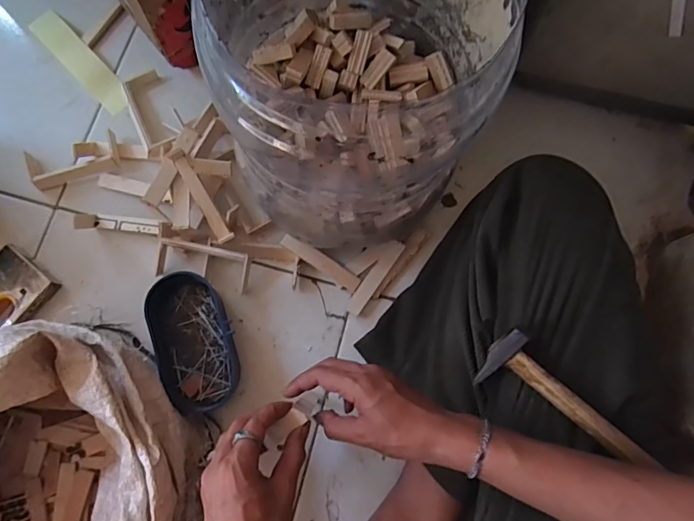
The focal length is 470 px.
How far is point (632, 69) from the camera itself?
542 millimetres

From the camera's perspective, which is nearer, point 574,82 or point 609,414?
point 609,414

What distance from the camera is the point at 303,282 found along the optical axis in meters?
0.577

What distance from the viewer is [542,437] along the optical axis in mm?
424

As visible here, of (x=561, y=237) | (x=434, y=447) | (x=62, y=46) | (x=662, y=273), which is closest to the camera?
(x=434, y=447)

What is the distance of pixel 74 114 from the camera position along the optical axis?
2.064ft

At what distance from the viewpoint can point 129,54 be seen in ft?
2.063

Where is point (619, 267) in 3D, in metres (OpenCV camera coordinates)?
(0.253, 0.006, 0.457)

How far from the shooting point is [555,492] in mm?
368

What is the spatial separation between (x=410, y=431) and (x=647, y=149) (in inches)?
19.07

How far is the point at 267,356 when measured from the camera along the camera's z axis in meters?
0.558

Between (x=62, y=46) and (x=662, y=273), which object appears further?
(x=62, y=46)

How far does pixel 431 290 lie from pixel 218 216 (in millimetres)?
265

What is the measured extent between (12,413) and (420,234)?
0.513 meters

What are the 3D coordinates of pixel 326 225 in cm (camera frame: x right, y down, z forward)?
(-2.1, -3.5, 46.5)

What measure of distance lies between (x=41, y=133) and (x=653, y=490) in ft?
2.504

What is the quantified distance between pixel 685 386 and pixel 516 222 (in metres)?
0.226

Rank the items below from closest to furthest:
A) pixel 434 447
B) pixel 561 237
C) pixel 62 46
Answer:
pixel 434 447
pixel 561 237
pixel 62 46

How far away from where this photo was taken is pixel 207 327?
553 mm

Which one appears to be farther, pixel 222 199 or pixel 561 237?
pixel 222 199

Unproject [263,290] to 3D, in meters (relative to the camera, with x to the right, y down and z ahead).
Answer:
(-0.103, 0.036, 0.573)

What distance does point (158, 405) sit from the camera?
1.543 feet

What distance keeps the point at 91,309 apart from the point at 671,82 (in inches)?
27.11
